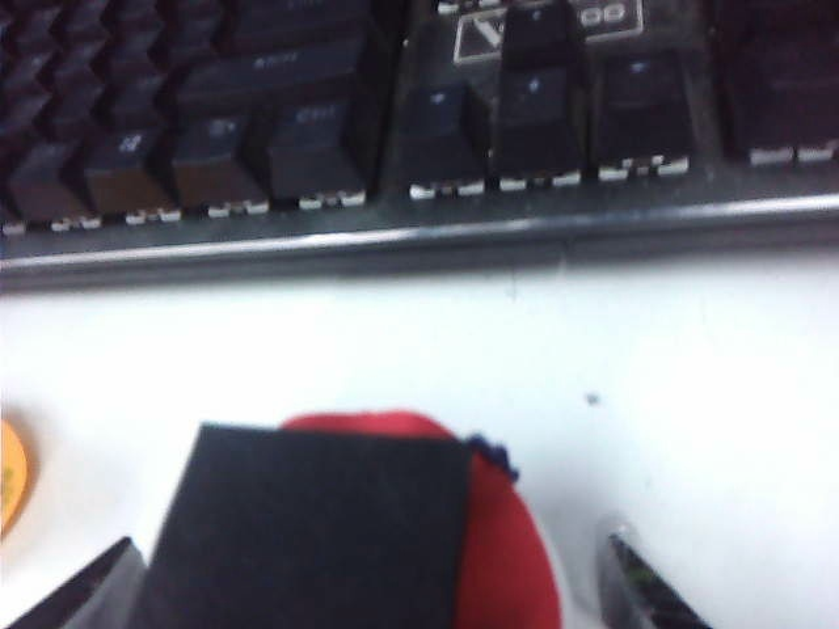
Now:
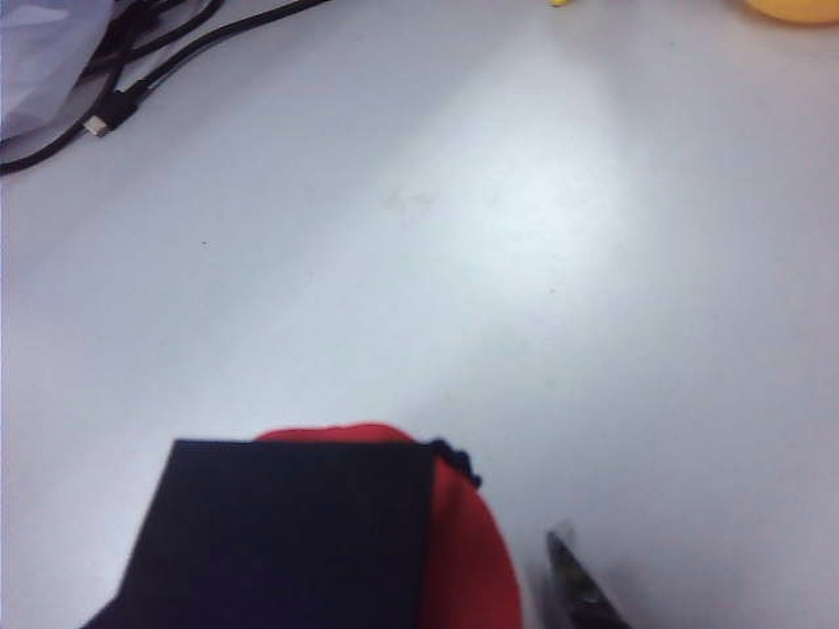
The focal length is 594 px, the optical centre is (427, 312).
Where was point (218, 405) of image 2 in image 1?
out of view
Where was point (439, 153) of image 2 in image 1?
out of view
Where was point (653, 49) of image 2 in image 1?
out of view
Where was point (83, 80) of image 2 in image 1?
out of view
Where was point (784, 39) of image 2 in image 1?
out of view
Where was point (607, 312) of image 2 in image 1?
out of view
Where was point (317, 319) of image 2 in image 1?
out of view
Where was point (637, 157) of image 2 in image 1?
out of view
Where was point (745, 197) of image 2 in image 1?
out of view
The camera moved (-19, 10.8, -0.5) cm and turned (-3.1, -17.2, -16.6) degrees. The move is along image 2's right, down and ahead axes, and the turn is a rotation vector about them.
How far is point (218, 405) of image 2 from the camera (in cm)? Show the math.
Match in image 1: out of view, so can't triangulate
Estimated depth ≈ 15.9 cm
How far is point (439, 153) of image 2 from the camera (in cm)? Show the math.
Match in image 1: out of view, so can't triangulate
Estimated depth ≈ 19.3 cm
